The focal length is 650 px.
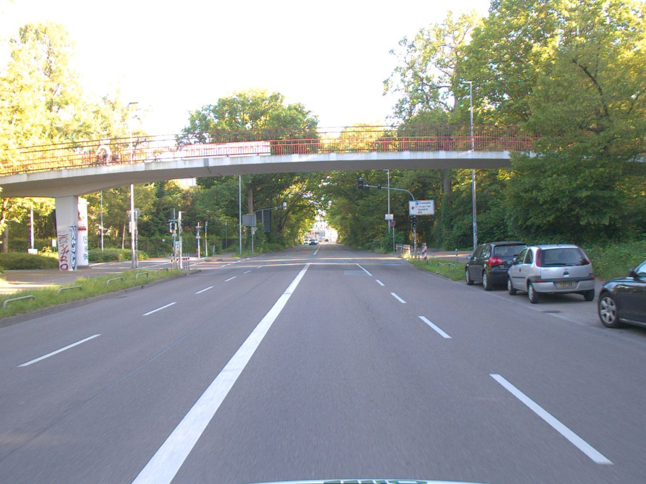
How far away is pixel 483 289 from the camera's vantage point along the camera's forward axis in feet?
69.0

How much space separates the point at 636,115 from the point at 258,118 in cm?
5664

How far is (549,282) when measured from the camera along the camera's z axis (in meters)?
16.3

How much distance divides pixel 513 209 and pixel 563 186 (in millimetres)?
6560

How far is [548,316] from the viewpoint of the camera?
13515mm

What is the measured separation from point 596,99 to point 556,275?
11.0 m

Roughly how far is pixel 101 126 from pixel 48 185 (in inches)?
1358

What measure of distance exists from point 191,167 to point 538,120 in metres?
17.4

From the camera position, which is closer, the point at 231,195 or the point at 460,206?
the point at 460,206

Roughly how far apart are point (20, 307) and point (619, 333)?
43.4 feet

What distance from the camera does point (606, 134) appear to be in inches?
927

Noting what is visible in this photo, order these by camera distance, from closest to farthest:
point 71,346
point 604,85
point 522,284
1. point 71,346
2. point 522,284
3. point 604,85

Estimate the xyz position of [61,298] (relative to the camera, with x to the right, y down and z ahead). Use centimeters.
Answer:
(-728, 149, 1835)

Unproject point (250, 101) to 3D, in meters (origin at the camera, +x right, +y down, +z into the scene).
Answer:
(-8.80, -16.27, 78.97)

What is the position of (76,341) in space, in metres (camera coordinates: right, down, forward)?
(-4.14, 1.60, 11.08)

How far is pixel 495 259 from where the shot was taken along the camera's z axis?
20.7m

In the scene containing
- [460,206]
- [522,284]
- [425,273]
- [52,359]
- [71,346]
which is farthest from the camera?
[460,206]

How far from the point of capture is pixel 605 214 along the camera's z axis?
24314 millimetres

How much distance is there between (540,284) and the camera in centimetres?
1641

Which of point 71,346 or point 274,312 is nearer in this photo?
point 71,346

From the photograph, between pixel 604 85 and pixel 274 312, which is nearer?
pixel 274 312

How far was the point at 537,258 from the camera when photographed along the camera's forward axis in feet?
54.7

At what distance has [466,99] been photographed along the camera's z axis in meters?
45.3
